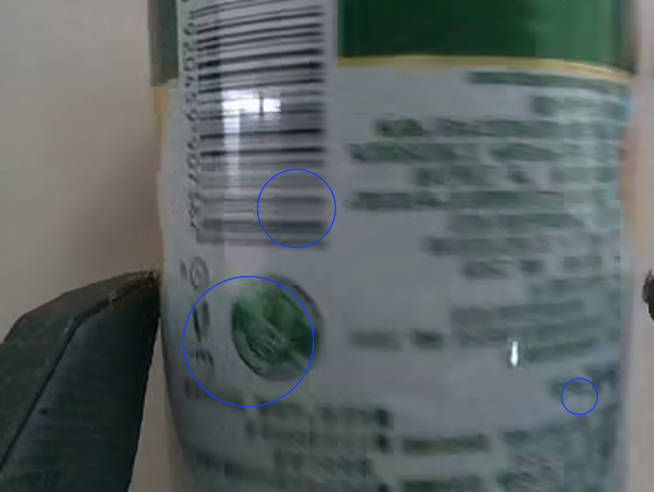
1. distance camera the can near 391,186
It's about 6.8 cm away.
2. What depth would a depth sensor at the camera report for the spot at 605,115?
Somewhere near 7.4 cm.
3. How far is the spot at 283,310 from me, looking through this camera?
I'd estimate 6.8 cm.
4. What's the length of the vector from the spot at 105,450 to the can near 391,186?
4.3 cm or so.
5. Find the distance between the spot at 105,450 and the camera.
Estimated at 7.7 cm.
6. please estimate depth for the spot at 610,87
Roughly 7.4 cm.
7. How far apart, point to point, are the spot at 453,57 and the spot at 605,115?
I get 1.9 cm.
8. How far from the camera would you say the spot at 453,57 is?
Estimated at 6.8 cm.
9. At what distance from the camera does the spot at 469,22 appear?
Around 6.9 cm.
